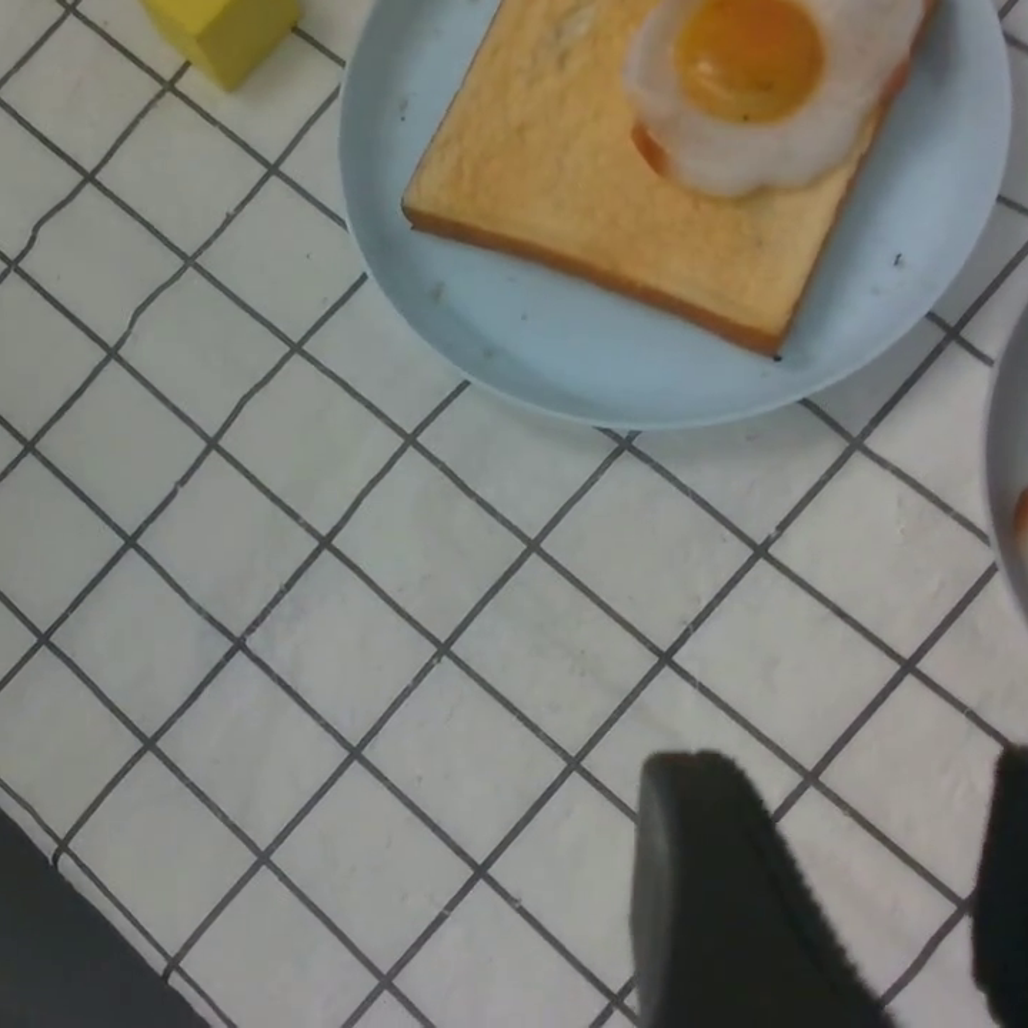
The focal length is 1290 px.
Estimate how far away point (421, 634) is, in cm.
37.7
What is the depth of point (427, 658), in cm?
37.6
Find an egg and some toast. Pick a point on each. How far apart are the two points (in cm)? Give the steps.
Egg: pixel (761, 76), depth ~ 36.3 cm
Toast: pixel (538, 187), depth ~ 38.0 cm
Offset across the image ~ 6.5 cm
Depth offset = 38.0 - 36.3 = 1.7 cm
Total distance = sqrt(offset across the image**2 + depth offset**2) = sqrt(6.5**2 + 1.7**2) = 6.7 cm
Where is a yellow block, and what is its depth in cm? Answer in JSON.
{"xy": [216, 44], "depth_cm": 40.6}
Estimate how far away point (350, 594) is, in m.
0.385
